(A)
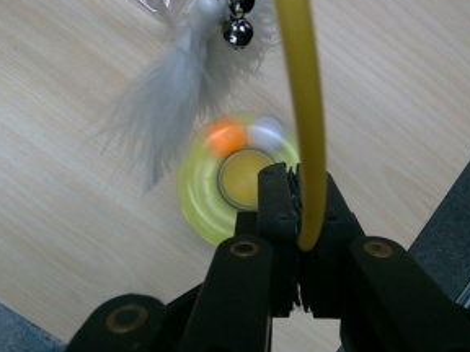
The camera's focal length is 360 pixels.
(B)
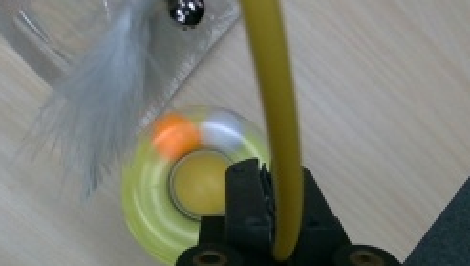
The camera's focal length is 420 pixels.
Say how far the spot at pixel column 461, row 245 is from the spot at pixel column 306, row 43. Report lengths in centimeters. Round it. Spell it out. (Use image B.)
One hundred one centimetres
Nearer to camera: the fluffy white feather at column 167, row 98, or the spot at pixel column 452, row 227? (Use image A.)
The fluffy white feather at column 167, row 98
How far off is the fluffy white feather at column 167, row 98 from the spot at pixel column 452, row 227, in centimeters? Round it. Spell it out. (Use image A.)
One hundred centimetres
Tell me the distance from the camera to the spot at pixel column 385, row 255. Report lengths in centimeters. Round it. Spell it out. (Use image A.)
Seven centimetres
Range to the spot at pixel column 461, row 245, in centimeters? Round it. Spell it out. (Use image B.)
One hundred eleven centimetres
